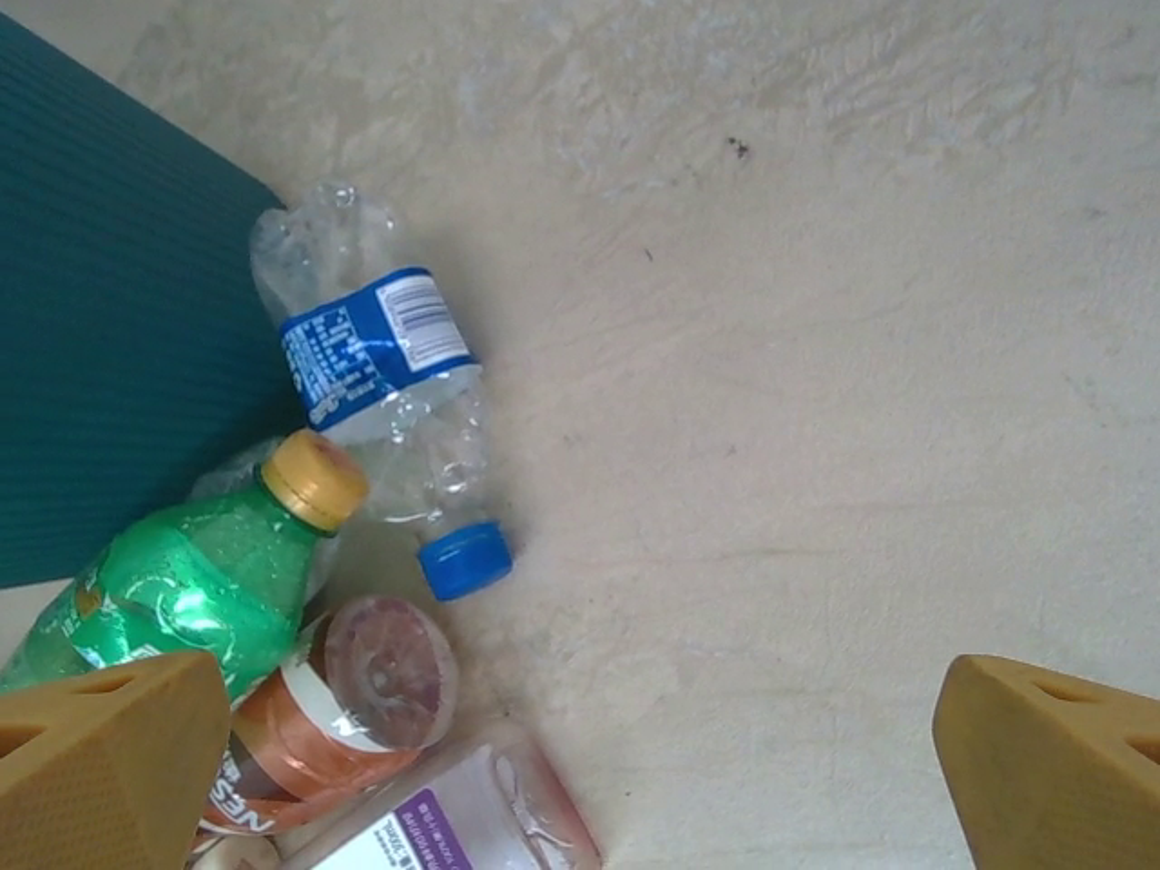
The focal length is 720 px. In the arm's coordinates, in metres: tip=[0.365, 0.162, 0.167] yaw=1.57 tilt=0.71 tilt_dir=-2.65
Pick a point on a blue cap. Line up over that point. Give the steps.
Blue cap: pixel (461, 562)
Where the gripper would land: (761, 595)
Offset right in the image: about -0.095 m
Offset up in the image: about 0.010 m
Image right, in the arm's axes = (cos(yaw), sin(yaw)) = (cos(1.57), sin(1.57)) = (0.001, 1.000)
Image up, in the arm's axes = (-sin(yaw), cos(yaw)) = (-1.000, 0.001)
Move = offset right * image right + offset up * image up = -0.095 * (0.001, 1.000) + 0.010 * (-1.000, 0.001) = (-0.010, -0.095) m
Goal = tip + move = (0.365, 0.162) + (-0.010, -0.095) = (0.355, 0.067) m
Distance to move = sqrt((-0.010)^2 + (-0.095)^2) = 0.096 m
Lined up before the move (within 0.02 m)? 0.096 >= 0.02, so no
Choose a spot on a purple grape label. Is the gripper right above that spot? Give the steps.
Purple grape label: pixel (425, 823)
Where the gripper would land: (761, 595)
Offset right in the image: about -0.100 m
Offset up in the image: about -0.071 m
Image right, in the arm's axes = (cos(yaw), sin(yaw)) = (cos(1.57), sin(1.57)) = (0.001, 1.000)
Image up, in the arm's axes = (-sin(yaw), cos(yaw)) = (-1.000, 0.001)
Move = offset right * image right + offset up * image up = -0.100 * (0.001, 1.000) + (-0.071) * (-1.000, 0.001) = (0.071, -0.100) m
Goal = tip + move = (0.365, 0.162) + (0.071, -0.100) = (0.436, 0.062) m
Distance to move = sqrt(0.071^2 + (-0.100)^2) = 0.123 m
Lined up (within 0.02 m)? 0.123 >= 0.02, so no
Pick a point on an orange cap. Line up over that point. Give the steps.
Orange cap: pixel (312, 475)
Where the gripper would land: (761, 595)
Offset right in the image: about -0.114 m
Offset up in the image: about 0.037 m
Image right, in the arm's axes = (cos(yaw), sin(yaw)) = (cos(1.57), sin(1.57)) = (0.001, 1.000)
Image up, in the arm's axes = (-sin(yaw), cos(yaw)) = (-1.000, 0.001)
Move = offset right * image right + offset up * image up = -0.114 * (0.001, 1.000) + 0.037 * (-1.000, 0.001) = (-0.037, -0.114) m
Goal = tip + move = (0.365, 0.162) + (-0.037, -0.114) = (0.328, 0.048) m
Distance to move = sqrt((-0.037)^2 + (-0.114)^2) = 0.120 m
Lined up before the move (within 0.02 m)? 0.120 >= 0.02, so no
